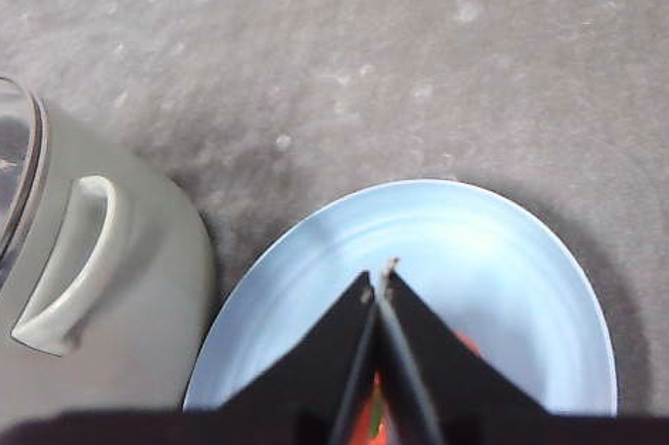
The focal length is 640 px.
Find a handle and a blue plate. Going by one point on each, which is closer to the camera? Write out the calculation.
Handle: at (44, 328), depth ≈ 24.3 cm
Blue plate: at (485, 264), depth ≈ 29.9 cm
Depths: 24.3 < 29.9
Closer: handle
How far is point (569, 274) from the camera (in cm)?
26.1
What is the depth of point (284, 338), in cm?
33.1
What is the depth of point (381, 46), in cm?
42.7
